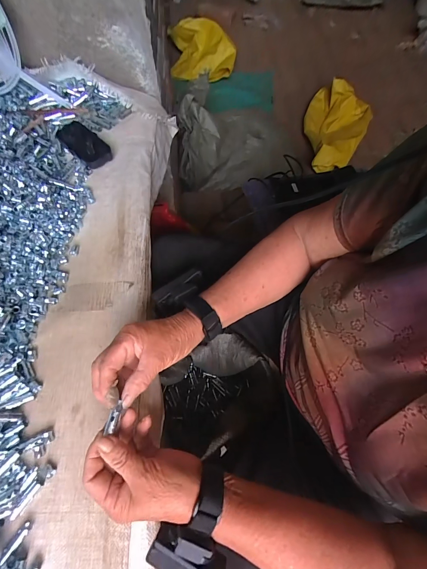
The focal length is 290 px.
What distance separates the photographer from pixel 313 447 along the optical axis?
38.4 centimetres

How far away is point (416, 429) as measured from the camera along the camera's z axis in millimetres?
246

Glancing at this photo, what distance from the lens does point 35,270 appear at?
42.1 cm

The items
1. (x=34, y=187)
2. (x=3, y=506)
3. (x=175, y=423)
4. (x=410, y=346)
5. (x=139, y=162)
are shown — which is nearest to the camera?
(x=410, y=346)

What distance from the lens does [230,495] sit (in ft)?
0.925

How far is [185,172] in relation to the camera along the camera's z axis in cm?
115.2

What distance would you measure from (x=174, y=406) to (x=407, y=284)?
0.580 metres

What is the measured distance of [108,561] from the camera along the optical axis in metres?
0.298

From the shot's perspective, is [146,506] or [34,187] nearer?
[146,506]

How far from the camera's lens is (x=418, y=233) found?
235 mm

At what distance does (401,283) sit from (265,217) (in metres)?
0.562

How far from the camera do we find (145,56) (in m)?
0.541

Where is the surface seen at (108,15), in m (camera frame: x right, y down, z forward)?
(-0.177, -0.454, 0.486)

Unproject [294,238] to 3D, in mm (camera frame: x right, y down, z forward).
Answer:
(108, -62, 383)

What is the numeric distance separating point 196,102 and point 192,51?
0.871 metres

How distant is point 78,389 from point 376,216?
400 millimetres

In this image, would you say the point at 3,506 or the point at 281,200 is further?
the point at 281,200

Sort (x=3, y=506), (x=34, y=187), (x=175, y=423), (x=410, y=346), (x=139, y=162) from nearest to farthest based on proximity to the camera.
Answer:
1. (x=410, y=346)
2. (x=3, y=506)
3. (x=34, y=187)
4. (x=139, y=162)
5. (x=175, y=423)

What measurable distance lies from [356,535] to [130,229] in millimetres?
460

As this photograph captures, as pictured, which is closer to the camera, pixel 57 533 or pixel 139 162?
pixel 57 533

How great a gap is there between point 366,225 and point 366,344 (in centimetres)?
12.2

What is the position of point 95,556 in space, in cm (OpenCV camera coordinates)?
(-12.4, 28.6, 30.3)

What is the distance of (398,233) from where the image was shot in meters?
0.254
